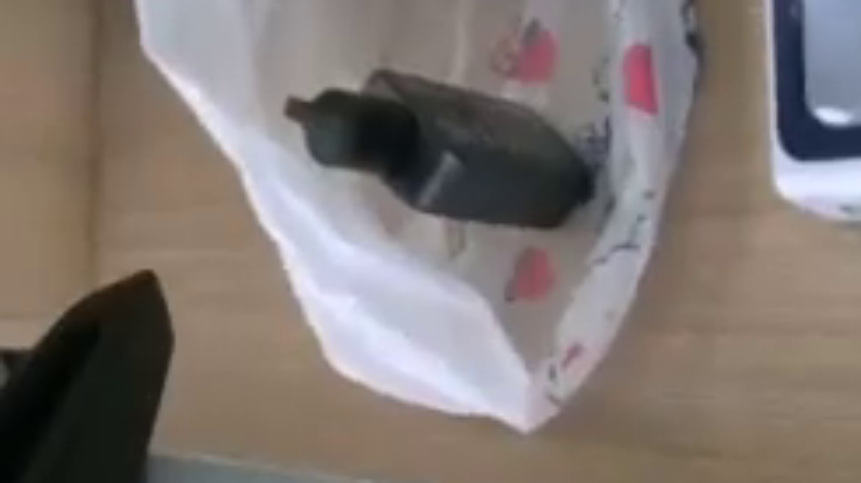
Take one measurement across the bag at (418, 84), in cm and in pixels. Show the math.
Actual size: about 22.2 cm
Opposite edges: (173, 84), (694, 84)
Apparent size = 694 - 173 = 521 px
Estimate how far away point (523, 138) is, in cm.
50.9
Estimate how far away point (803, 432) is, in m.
0.467
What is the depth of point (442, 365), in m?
0.493
